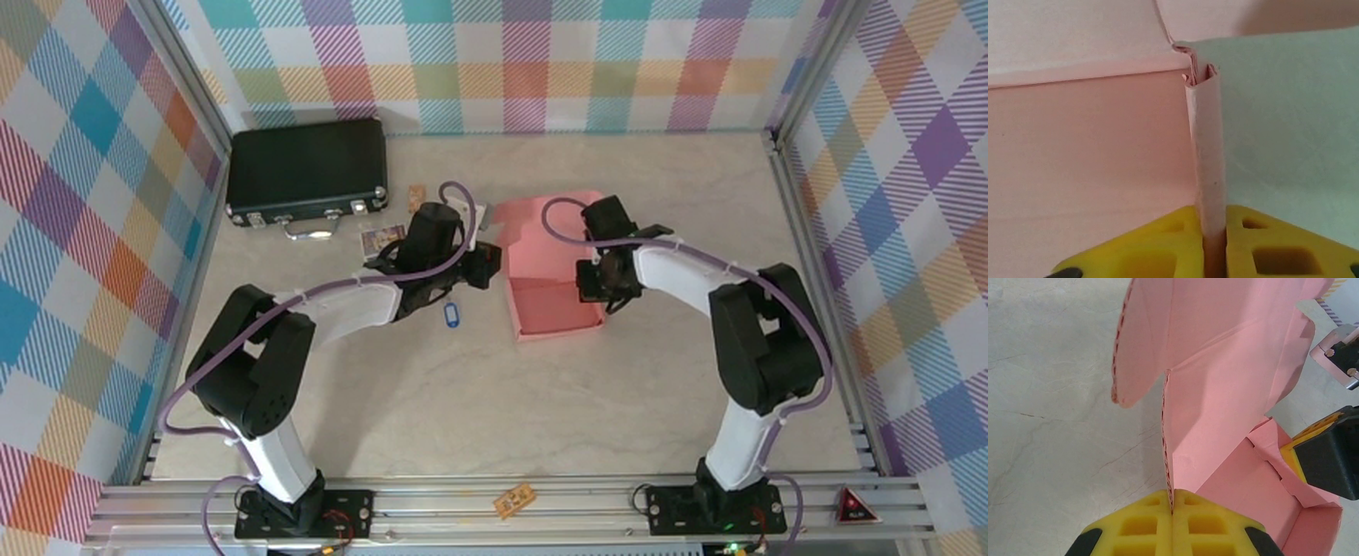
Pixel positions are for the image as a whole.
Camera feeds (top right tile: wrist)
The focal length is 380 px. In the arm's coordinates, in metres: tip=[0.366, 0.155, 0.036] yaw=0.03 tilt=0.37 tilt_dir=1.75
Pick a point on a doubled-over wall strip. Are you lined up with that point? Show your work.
Doubled-over wall strip: pixel (1206, 142)
Spot straight below the gripper: (1218, 191)
Offset right in the picture ≈ 0.000 m
Offset up in the picture ≈ 0.024 m
Picture right, in the arm's axes = (cos(yaw), sin(yaw)) = (cos(0.03), sin(0.03)) = (1.000, 0.030)
Picture up, in the arm's axes = (-sin(yaw), cos(yaw)) = (-0.030, 1.000)
Move = offset right * picture right + offset up * picture up = 0.000 * (1.000, 0.030) + 0.024 * (-0.030, 1.000) = (-0.001, 0.024) m
Target = tip + move = (0.366, 0.155) + (-0.001, 0.024) = (0.365, 0.179) m
Length of the move = sqrt((-0.001)^2 + 0.024^2) = 0.024 m
Lined up (within 0.02 m)? 0.024 >= 0.02, so no
